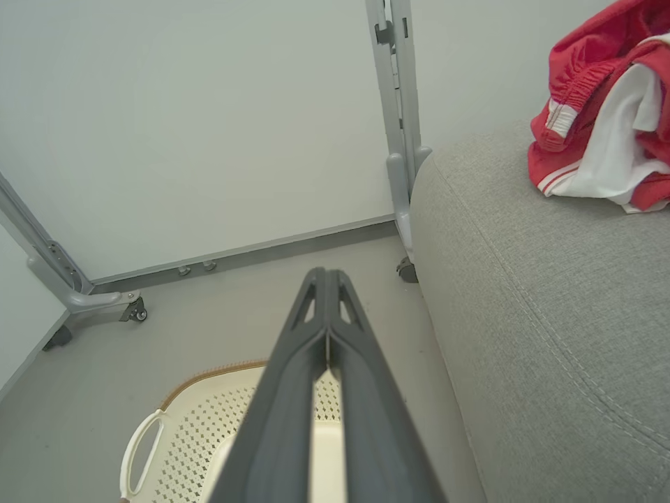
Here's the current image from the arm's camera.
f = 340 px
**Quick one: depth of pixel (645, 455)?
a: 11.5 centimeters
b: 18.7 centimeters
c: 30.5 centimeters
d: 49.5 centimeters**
b

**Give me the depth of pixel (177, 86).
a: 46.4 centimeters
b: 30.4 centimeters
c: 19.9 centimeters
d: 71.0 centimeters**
d

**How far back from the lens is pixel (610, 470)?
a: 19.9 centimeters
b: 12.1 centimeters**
a

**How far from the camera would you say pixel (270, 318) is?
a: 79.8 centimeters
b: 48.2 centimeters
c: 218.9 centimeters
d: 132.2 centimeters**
a

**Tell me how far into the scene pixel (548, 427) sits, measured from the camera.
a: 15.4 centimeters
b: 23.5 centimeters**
b

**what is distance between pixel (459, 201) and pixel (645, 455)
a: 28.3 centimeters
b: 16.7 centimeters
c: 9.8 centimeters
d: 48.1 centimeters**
a

